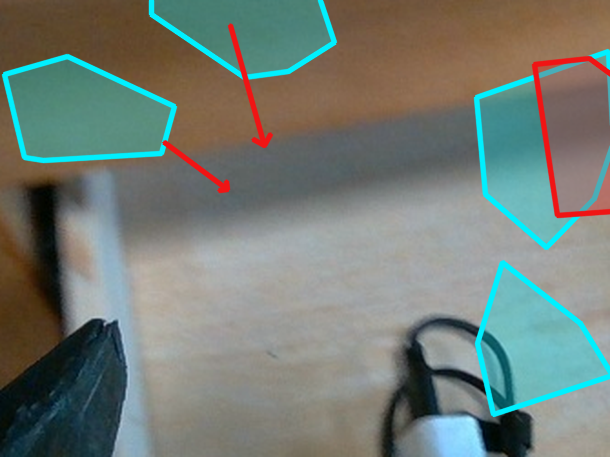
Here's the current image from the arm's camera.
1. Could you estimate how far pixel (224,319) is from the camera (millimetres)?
300
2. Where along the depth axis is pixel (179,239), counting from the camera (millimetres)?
313
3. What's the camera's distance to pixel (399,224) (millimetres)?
326
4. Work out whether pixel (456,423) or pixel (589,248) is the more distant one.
pixel (589,248)
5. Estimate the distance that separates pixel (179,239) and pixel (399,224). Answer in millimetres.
97
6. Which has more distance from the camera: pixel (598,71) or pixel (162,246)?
pixel (162,246)
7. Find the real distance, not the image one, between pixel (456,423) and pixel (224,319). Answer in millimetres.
102
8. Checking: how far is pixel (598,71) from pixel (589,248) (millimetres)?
131
